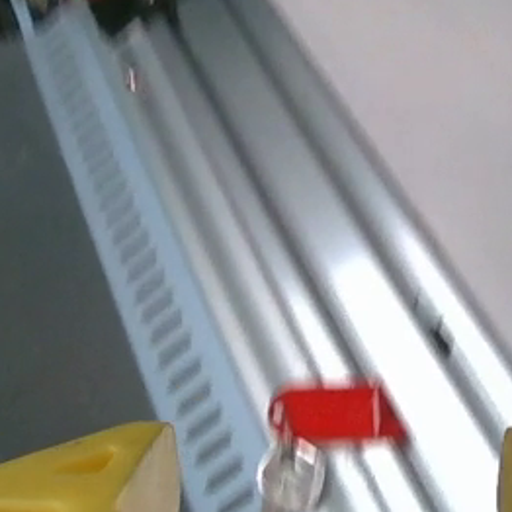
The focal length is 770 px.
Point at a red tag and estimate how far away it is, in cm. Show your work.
Location: (333, 415)
Edges: (268, 416), (397, 412)
Apparent size = sqrt((397 - 268)^2 + (416 - 412)^2) = 129 px
Real size ≈ 4.5 cm
Depth = focal length * real size / apparent size = 770 * 4.5 / 129 = 26.9 cm
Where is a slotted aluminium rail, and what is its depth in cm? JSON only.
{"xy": [274, 206], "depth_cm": 31.0}
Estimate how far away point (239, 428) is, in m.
0.284
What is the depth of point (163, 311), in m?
0.319
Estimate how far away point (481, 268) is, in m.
0.261
